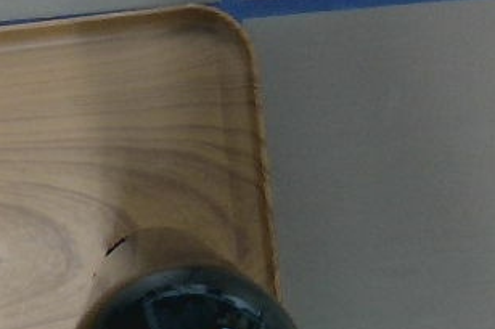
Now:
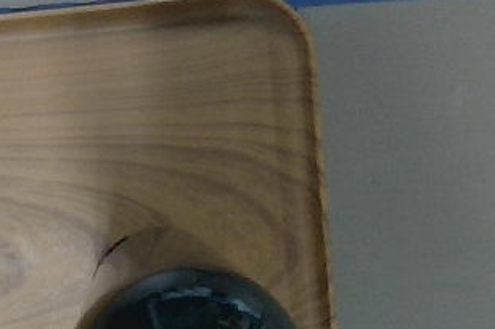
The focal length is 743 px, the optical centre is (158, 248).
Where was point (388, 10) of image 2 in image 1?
[325, 20]
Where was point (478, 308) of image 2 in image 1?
[417, 294]
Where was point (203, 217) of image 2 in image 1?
[159, 212]
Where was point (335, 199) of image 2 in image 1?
[281, 194]
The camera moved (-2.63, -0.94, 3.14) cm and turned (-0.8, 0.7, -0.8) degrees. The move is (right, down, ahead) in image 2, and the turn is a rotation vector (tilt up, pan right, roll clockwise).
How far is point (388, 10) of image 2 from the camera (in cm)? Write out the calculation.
In image 1: (325, 20)
Lens distortion: small
Without the rotation = (325, 20) rotated by (0.8, -0.7, 0.8) degrees = (319, 12)
Shift in x = 319 - 388 = -69 px
Pixels from centre = 319 - 158 = 161 px
Depth = (focal length × move right - pixels from centre × move ahead) / shift = (743 × (-2.63) - 161 × 3.14) / (-69) = (-1954.09 - 505.54) / (-69) = -2459.63 / (-69) = 35.6 cm
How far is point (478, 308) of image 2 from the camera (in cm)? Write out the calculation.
In image 1: (417, 294)
Lens distortion: small
Without the rotation = (417, 294) rotated by (0.8, -0.7, 0.8) degrees = (406, 287)
Shift in x = 406 - 478 = -72 px
Pixels from centre = 406 - 158 = 248 px
Depth = (focal length × move right - pixels from centre × move ahead) / shift = (743 × (-2.63) - 248 × 3.14) / (-72) = (-1954.09 - 778.72) / (-72) = -2732.81 / (-72) = 38.0 cm
